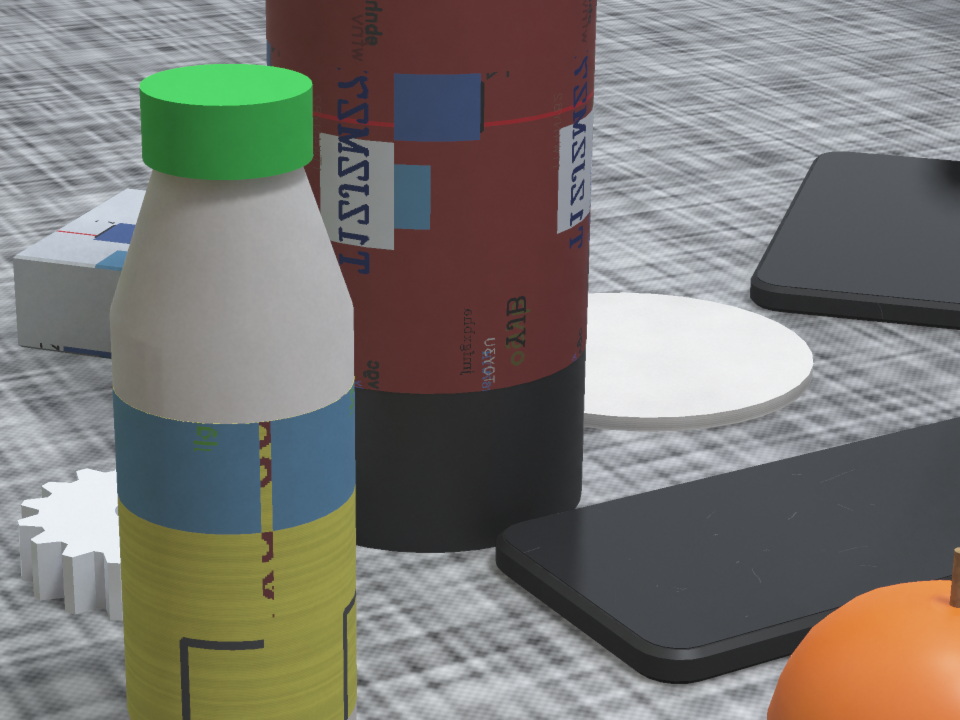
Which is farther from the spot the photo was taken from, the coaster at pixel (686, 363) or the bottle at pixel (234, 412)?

The coaster.

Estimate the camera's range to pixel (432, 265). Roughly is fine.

52 cm.

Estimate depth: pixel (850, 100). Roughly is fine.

95 cm.

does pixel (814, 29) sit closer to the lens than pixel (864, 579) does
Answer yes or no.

No.

